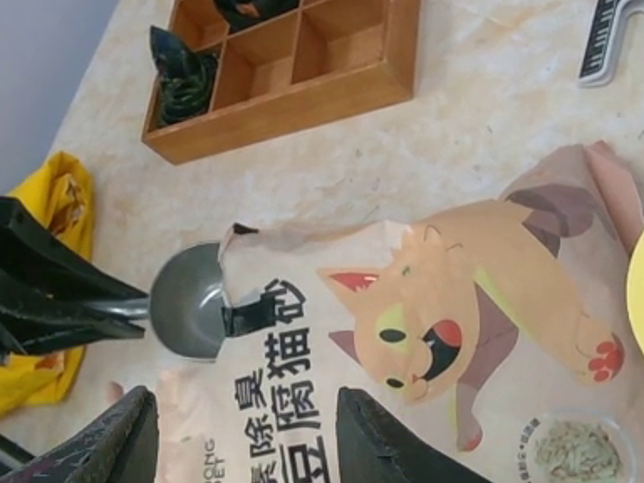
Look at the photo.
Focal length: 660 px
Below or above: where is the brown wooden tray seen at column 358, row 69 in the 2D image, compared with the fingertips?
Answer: above
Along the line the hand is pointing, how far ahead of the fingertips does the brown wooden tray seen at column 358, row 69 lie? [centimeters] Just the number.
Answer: 37.5
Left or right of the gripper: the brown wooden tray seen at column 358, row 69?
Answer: right
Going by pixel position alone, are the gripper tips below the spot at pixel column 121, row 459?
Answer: no
